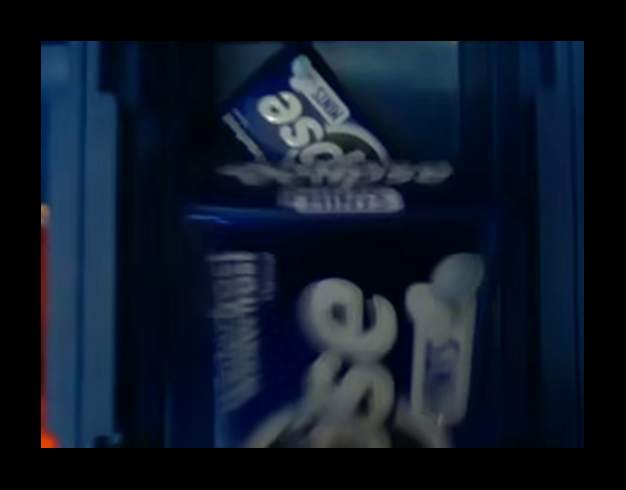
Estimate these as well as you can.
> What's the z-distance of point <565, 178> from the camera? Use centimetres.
It's 12.7 centimeters away.
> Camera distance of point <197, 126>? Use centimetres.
Depth: 19.2 centimeters.
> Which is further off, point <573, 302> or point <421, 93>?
Point <421, 93> lies farther out.
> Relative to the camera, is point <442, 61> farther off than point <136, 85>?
yes
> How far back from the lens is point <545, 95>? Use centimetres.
The camera is 12.9 centimeters from point <545, 95>.
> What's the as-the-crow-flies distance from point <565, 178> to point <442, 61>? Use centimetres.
That's roughly 9.2 centimeters.
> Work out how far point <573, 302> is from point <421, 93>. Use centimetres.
Somewhere around 10.2 centimeters.
